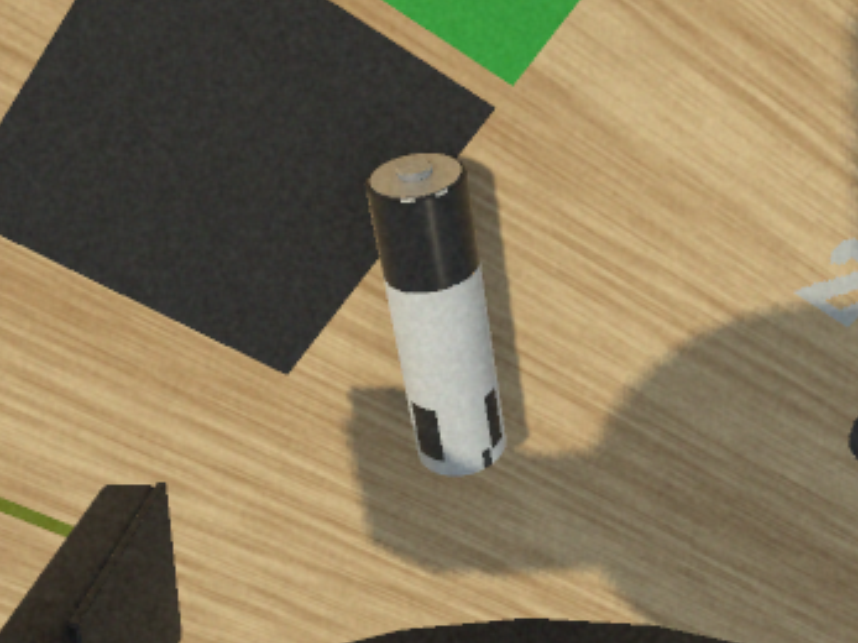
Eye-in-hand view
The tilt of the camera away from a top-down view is 34°.
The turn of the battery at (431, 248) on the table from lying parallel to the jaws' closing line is 85°.
